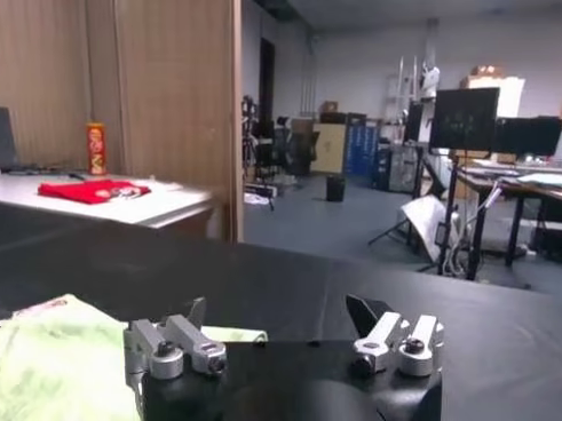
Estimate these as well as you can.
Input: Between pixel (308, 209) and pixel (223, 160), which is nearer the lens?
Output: Pixel (223, 160).
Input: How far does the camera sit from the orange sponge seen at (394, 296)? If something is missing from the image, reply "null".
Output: null
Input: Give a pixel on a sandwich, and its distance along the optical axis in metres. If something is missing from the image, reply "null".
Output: null
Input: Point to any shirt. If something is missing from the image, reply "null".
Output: (7, 367)
